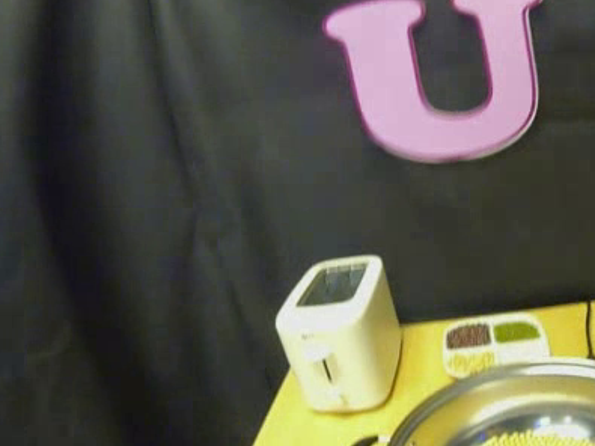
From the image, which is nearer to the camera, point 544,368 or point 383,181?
point 544,368

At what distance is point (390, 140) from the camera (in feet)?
2.254

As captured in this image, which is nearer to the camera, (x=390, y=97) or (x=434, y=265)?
(x=390, y=97)

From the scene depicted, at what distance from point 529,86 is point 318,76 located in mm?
302

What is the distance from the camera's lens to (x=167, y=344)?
76.5 cm

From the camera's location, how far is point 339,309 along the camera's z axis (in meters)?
0.587

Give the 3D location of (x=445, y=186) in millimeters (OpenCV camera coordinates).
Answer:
(215, -65, 687)

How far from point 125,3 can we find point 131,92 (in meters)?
0.189

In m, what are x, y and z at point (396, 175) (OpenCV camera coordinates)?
(0.145, -0.081, 0.705)

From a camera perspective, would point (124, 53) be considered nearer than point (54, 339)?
No

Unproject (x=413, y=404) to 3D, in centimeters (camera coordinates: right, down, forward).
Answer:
(14.2, 26.8, 57.0)

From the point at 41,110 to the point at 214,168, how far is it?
1.033ft

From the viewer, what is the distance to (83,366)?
0.642 metres

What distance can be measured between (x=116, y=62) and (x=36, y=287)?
1.335ft

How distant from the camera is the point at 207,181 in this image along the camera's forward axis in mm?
811

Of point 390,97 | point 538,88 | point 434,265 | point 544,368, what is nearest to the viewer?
point 544,368

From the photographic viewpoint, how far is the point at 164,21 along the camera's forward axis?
2.419 feet

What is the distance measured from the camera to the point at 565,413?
362 millimetres

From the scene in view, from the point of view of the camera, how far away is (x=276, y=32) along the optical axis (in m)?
0.683

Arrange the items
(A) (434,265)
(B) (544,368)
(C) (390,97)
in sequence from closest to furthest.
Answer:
(B) (544,368) → (C) (390,97) → (A) (434,265)

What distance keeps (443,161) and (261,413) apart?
628mm

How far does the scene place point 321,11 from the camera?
25.57 inches

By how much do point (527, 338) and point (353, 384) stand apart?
275 millimetres
